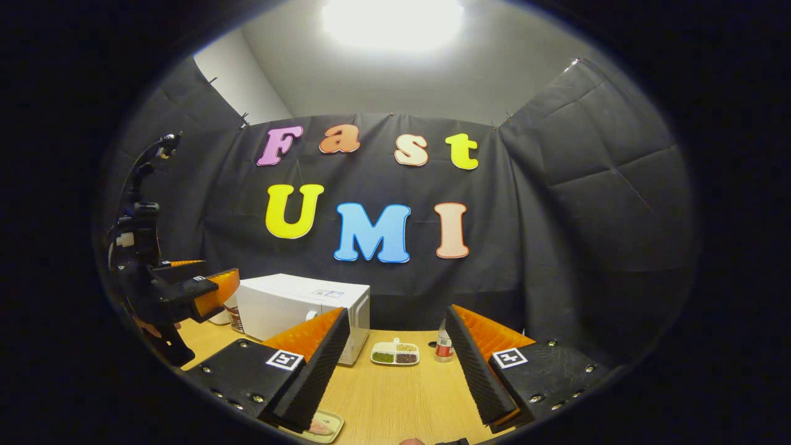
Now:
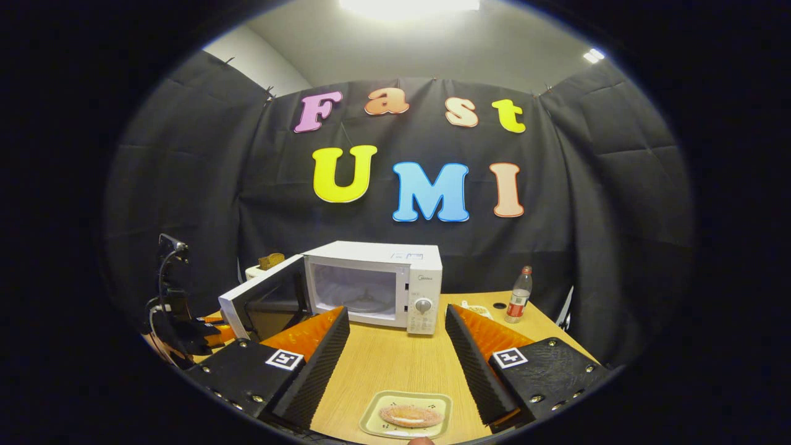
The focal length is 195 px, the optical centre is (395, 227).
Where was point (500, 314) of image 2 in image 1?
[431, 353]
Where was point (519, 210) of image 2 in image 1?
[463, 251]
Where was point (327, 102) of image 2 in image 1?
[289, 137]
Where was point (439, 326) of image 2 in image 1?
[360, 364]
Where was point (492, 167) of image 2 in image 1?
[437, 207]
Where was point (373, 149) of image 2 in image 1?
[320, 189]
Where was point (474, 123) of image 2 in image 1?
[423, 162]
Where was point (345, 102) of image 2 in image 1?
[304, 138]
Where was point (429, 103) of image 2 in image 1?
[381, 141]
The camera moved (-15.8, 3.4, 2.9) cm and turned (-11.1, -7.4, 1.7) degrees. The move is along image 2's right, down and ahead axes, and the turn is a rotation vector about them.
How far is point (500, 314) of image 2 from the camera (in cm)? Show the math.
Same point in image 1: (431, 353)
Lens distortion: too large to triangulate
Depth by eye ≈ 53.6 cm
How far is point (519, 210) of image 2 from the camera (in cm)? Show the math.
Same point in image 1: (463, 251)
Lens distortion: too large to triangulate
Depth by eye ≈ 79.3 cm
